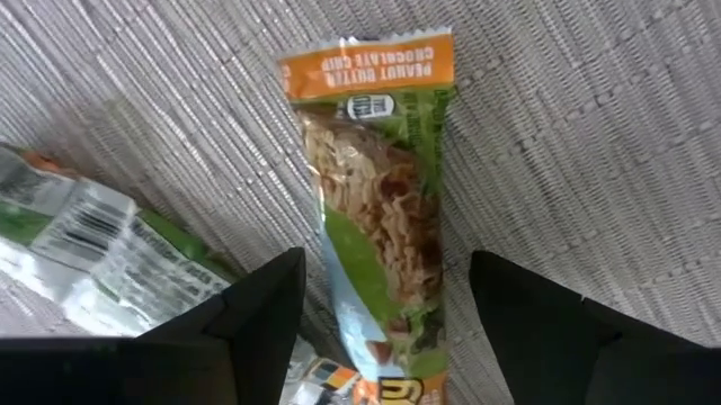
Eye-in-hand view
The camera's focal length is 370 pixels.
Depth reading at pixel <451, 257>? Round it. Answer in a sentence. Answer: The depth of pixel <451, 257> is 0.12 meters.
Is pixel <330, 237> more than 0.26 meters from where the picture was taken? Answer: nope
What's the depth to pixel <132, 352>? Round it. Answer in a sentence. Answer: Pixel <132, 352> appears at a camera distance of 0.04 meters.
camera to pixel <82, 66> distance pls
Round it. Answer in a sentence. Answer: In this image, the depth of pixel <82, 66> is roughly 0.12 meters.
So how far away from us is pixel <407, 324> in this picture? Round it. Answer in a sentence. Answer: Measured from the camera, pixel <407, 324> is 0.11 meters away.
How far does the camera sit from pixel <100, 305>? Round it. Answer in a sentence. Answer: Looking through the camera, pixel <100, 305> is about 0.11 meters away.
